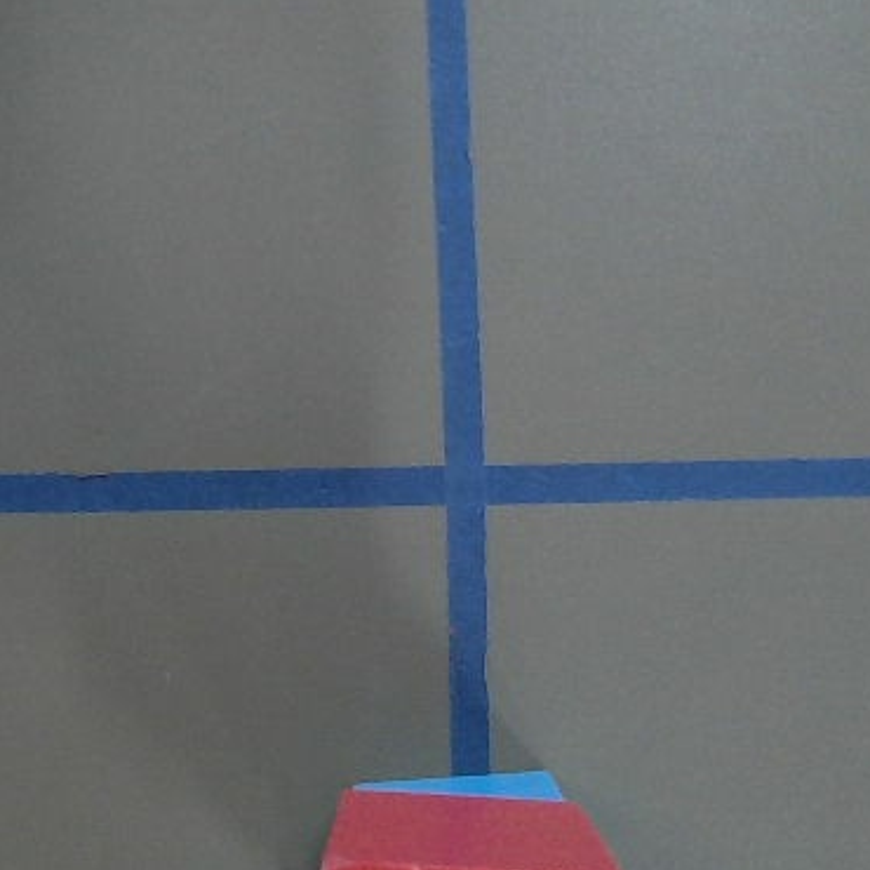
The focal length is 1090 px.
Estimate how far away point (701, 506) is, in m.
0.276
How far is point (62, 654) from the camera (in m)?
0.275
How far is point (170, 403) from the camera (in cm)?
27.5
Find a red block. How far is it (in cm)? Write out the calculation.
Location: (407, 854)
Edge pixels: (326, 855), (605, 845)
Size in pixels = √((605 - 326)² + (855 - 845)²) = 279 px
Real size ≈ 5.3 cm
Depth = focal length × real size / size in pixels = 1090 × 5.3 / 279 = 20.7 cm
